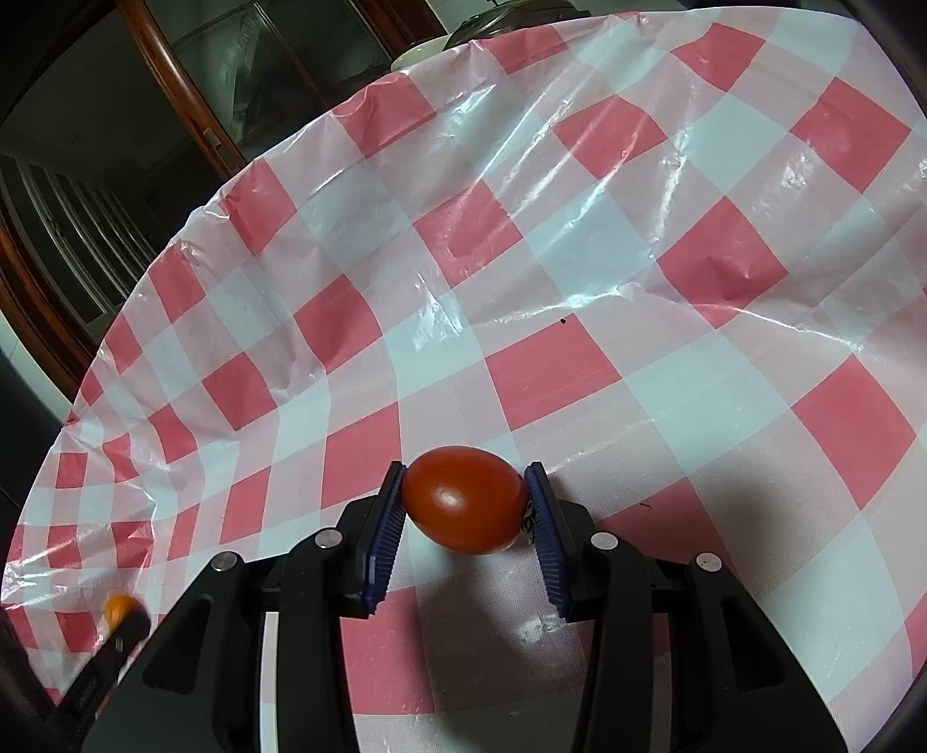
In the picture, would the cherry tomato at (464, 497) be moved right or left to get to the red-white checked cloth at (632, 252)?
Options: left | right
right
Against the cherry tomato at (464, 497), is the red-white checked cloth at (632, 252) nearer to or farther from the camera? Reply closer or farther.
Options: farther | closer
farther
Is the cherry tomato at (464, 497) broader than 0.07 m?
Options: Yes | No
No
